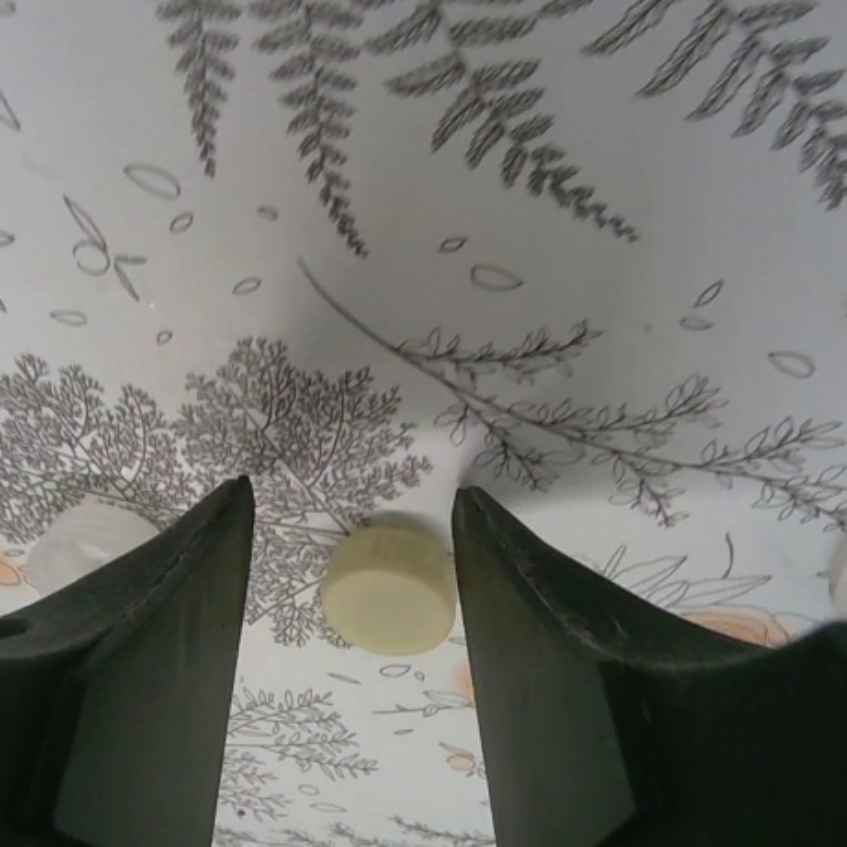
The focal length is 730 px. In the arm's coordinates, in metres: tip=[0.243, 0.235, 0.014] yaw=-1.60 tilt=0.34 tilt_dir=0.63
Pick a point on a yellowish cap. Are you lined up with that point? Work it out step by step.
Yellowish cap: pixel (390, 588)
Spot straight below the gripper: (355, 485)
Error right in the image: about 0.010 m
Error up in the image: about -0.020 m
Image right, in the arm's axes = (cos(yaw), sin(yaw)) = (cos(-1.60), sin(-1.60)) = (-0.029, -1.000)
Image up, in the arm's axes = (-sin(yaw), cos(yaw)) = (1.000, -0.029)
Move = error right * image right + error up * image up = 0.010 * (-0.029, -1.000) + (-0.020) * (1.000, -0.029) = (-0.020, -0.009) m
Target = tip + move = (0.243, 0.235) + (-0.020, -0.009) = (0.223, 0.226) m
Length of the move = sqrt((-0.020)^2 + (-0.009)^2) = 0.022 m
Lined up (within 0.02 m)? 0.022 >= 0.02, so no
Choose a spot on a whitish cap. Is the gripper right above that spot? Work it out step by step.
Whitish cap: pixel (78, 541)
Spot straight below the gripper: (355, 485)
Error right in the image: about -0.068 m
Error up in the image: about -0.026 m
Image right, in the arm's axes = (cos(yaw), sin(yaw)) = (cos(-1.60), sin(-1.60)) = (-0.029, -1.000)
Image up, in the arm's axes = (-sin(yaw), cos(yaw)) = (1.000, -0.029)
Move = error right * image right + error up * image up = -0.068 * (-0.029, -1.000) + (-0.026) * (1.000, -0.029) = (-0.024, 0.069) m
Target = tip + move = (0.243, 0.235) + (-0.024, 0.069) = (0.219, 0.304) m
Length of the move = sqrt((-0.024)^2 + 0.069^2) = 0.073 m
Lined up (within 0.02 m)? 0.073 >= 0.02, so no
